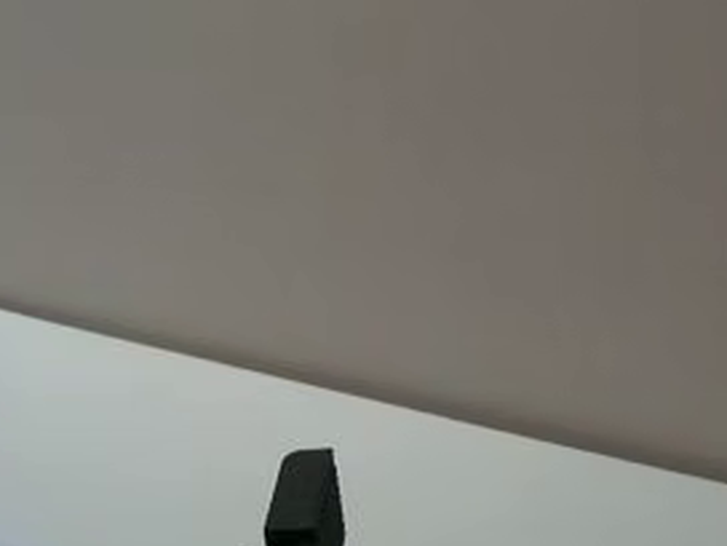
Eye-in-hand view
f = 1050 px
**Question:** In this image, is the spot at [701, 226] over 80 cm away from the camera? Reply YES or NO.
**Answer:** NO

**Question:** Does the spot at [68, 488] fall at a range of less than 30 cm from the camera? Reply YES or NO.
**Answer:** NO

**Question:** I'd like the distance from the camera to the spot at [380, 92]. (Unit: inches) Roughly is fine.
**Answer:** 19 in

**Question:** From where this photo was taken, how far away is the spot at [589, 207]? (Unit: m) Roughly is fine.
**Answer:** 0.46 m

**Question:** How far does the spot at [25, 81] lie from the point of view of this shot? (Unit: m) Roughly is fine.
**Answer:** 0.57 m

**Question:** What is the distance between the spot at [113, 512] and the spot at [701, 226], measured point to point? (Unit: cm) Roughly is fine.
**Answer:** 27 cm

